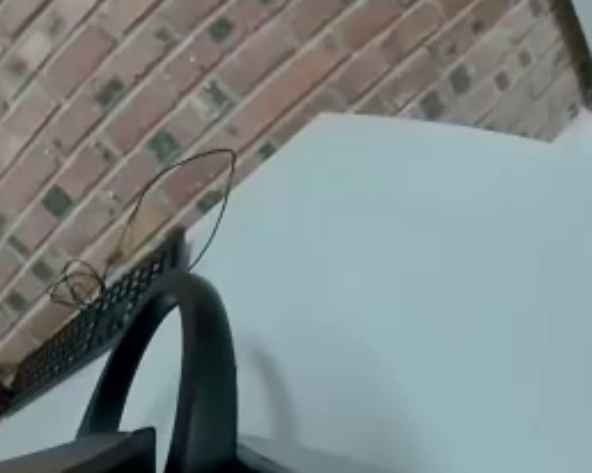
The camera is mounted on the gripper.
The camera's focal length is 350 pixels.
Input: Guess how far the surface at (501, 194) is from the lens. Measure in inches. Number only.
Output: 7.4
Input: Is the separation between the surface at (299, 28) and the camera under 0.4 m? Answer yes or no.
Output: no
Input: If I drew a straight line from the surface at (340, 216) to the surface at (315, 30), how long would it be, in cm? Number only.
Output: 35.8
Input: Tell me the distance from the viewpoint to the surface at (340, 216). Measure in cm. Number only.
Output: 26.5
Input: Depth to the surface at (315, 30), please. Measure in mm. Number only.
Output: 485
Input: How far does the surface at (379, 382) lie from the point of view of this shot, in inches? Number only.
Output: 5.9
